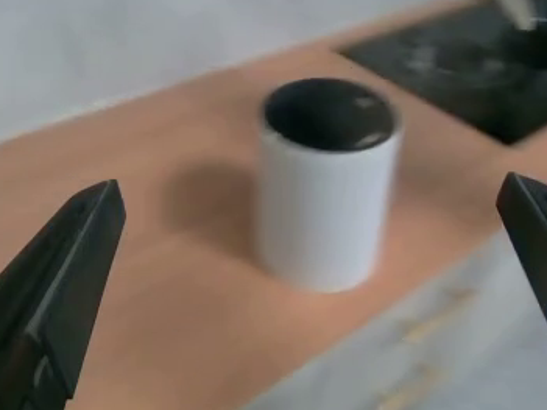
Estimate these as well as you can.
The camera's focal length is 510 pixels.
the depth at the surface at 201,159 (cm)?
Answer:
76.3 cm
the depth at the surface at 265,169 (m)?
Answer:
0.501 m
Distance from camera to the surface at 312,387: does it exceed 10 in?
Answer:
yes
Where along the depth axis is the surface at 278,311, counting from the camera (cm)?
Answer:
56.5 cm
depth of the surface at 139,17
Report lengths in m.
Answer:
0.849 m
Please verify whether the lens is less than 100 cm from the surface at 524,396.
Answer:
no
